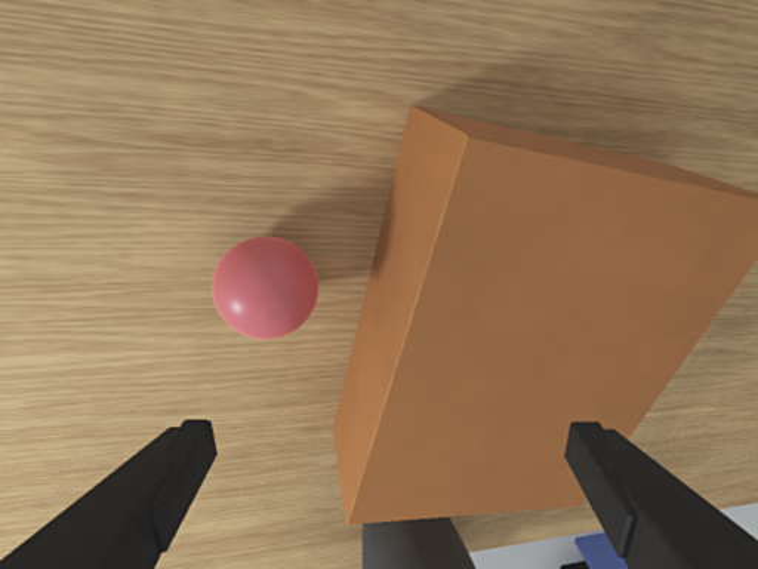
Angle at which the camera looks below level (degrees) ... 57 degrees
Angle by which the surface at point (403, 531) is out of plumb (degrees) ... 9 degrees
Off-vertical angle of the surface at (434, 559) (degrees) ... 5 degrees
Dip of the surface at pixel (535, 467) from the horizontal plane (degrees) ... 0 degrees
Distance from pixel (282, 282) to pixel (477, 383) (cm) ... 10.2 centimetres
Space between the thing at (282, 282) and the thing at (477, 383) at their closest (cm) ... 3.1 centimetres
